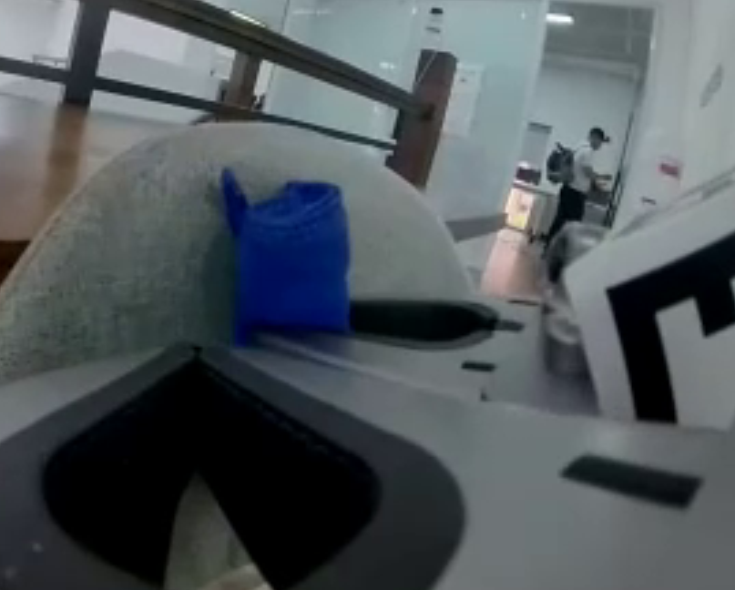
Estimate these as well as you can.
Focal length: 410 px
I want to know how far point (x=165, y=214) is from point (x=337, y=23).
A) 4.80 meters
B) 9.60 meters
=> A)
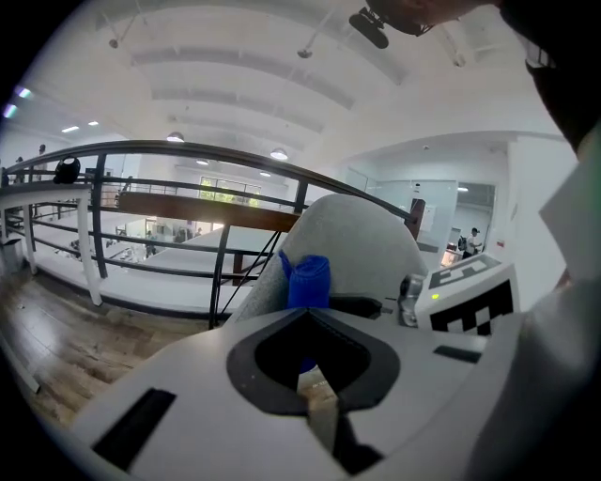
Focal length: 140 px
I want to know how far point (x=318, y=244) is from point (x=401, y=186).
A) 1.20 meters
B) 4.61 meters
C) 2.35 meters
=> B)
